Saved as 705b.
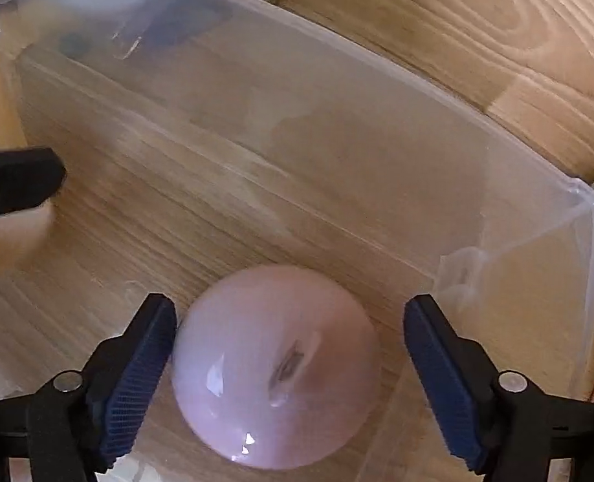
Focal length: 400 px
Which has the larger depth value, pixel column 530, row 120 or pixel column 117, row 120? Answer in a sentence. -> Pixel column 530, row 120 is more distant.
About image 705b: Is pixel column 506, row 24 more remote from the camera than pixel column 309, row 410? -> yes
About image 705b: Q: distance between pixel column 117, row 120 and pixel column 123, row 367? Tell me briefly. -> About 11.6 cm apart.
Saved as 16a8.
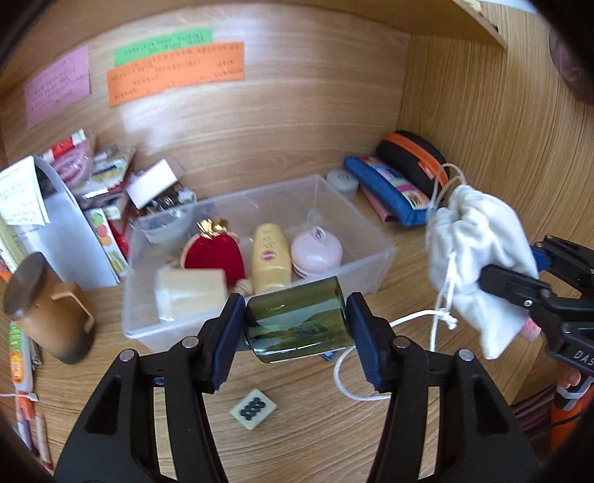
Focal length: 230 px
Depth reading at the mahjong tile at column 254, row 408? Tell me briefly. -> About 15.0 cm.
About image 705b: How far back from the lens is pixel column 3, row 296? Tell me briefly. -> Roughly 12.4 cm from the viewpoint.
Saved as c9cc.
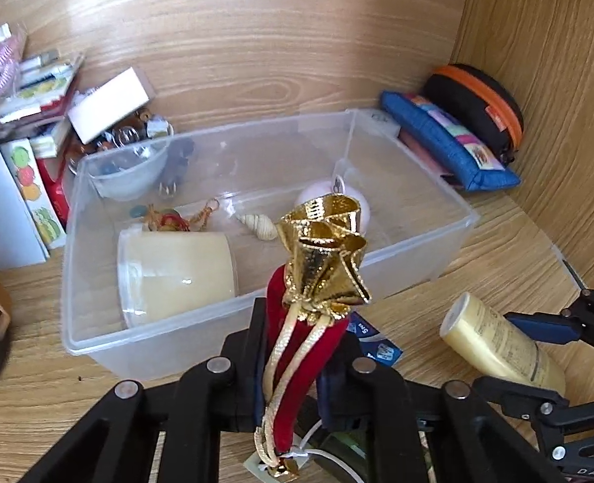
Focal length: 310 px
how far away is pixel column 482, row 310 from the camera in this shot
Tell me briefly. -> Close to 15.1 cm.
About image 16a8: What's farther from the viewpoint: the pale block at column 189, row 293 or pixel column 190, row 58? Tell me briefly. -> Farther: pixel column 190, row 58
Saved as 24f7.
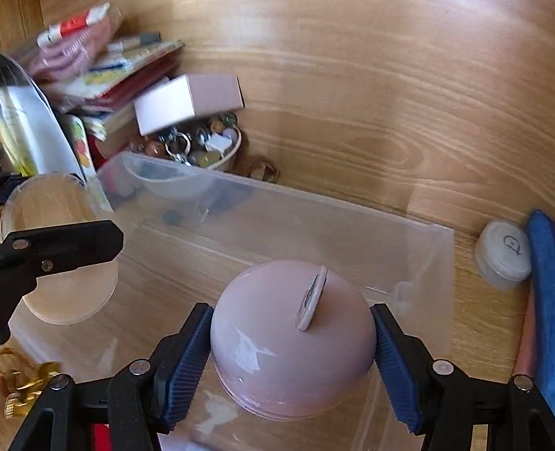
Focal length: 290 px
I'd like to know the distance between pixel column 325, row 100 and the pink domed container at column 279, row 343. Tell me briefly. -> Best guess: 21.5 cm.
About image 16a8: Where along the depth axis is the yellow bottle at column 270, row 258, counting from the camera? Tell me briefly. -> Maybe 25.9 cm.
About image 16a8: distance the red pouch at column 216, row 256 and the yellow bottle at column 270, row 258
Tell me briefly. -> 6.5 cm
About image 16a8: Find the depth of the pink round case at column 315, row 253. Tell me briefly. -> About 25.5 cm.
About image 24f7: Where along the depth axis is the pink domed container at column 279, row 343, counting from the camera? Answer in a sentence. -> It's about 8.4 cm away.
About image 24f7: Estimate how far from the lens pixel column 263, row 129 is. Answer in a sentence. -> That's 28.1 cm.
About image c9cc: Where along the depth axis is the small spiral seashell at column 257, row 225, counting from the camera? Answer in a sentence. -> It's roughly 24.7 cm from the lens.
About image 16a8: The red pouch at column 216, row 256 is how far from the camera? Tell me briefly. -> Maybe 25.7 cm.
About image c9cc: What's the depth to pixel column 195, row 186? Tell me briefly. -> 26.3 cm from the camera.
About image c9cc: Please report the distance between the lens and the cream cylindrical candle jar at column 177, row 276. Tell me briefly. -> 15.4 cm.
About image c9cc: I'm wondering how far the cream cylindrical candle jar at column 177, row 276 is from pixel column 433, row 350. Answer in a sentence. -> It comes to 18.4 cm.
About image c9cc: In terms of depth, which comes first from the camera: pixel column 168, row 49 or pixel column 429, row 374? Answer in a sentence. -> I'd say pixel column 429, row 374.
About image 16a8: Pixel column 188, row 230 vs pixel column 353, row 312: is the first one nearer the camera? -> no
